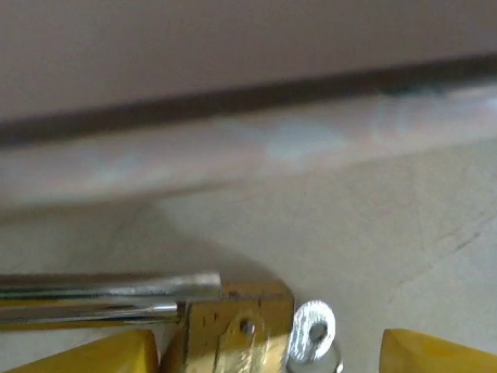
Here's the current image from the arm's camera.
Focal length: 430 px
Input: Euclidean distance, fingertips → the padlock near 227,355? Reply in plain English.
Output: The padlock near 227,355 is 0.011 metres away.
